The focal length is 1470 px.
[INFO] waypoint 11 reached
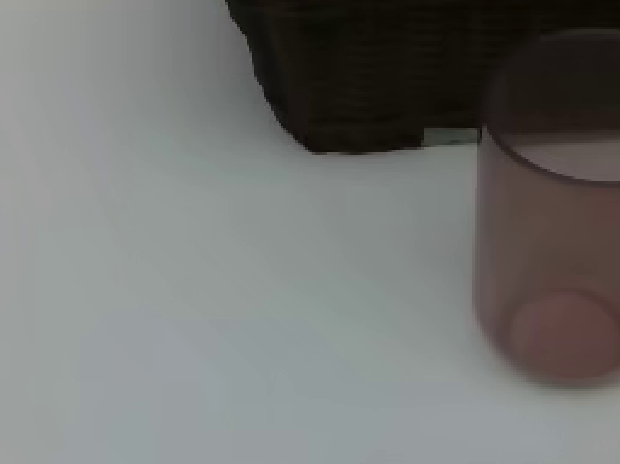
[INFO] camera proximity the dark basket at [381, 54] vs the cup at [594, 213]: The cup.
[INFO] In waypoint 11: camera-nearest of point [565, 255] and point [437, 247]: Point [565, 255].
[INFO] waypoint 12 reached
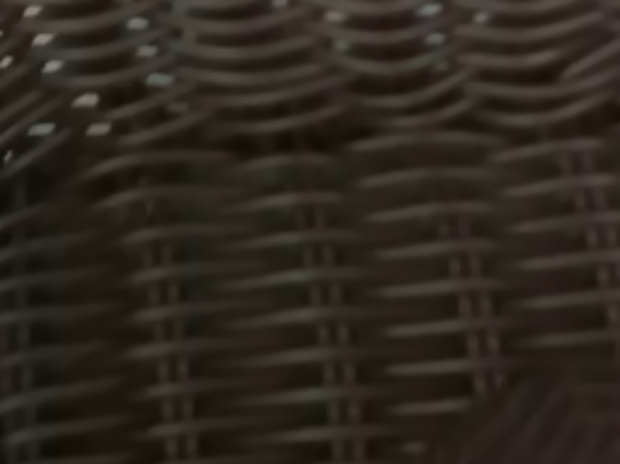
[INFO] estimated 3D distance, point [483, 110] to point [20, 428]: 9 cm.
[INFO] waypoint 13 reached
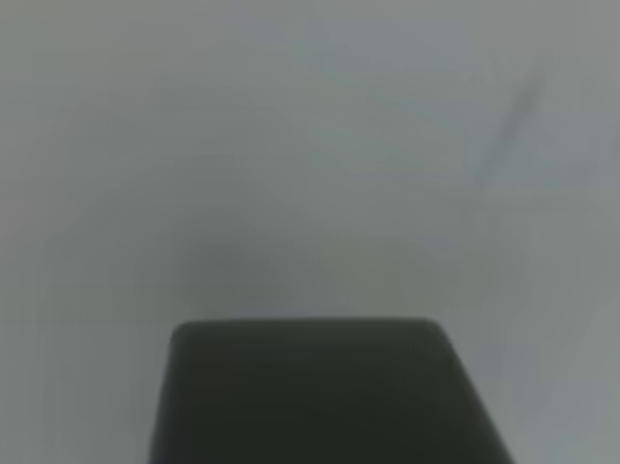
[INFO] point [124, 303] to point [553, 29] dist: 7 cm.
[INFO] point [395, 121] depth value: 21 cm.
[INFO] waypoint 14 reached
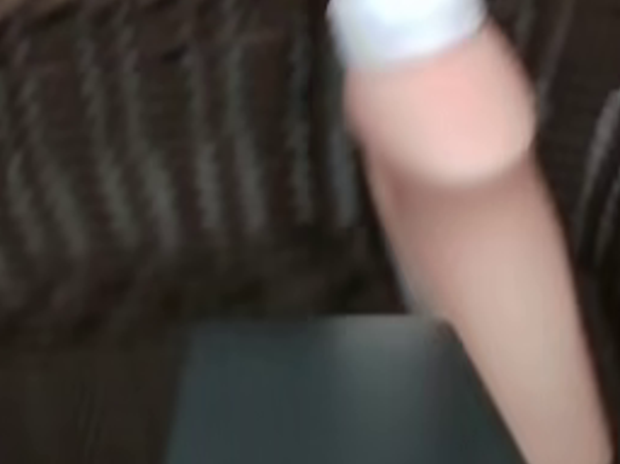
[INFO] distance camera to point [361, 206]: 39 cm.
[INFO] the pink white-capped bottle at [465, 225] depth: 31 cm.
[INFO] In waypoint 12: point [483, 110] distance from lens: 25 cm.
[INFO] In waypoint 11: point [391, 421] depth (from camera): 47 cm.
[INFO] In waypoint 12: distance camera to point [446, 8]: 24 cm.
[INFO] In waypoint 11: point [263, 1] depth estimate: 49 cm.
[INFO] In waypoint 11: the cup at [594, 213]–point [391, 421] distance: 10 cm.
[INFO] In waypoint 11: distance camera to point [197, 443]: 47 cm.
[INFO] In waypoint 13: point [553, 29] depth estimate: 21 cm.
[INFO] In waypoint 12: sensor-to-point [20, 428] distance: 24 cm.
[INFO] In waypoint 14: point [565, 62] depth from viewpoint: 35 cm.
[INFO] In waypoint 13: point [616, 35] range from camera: 21 cm.
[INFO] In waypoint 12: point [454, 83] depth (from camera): 24 cm.
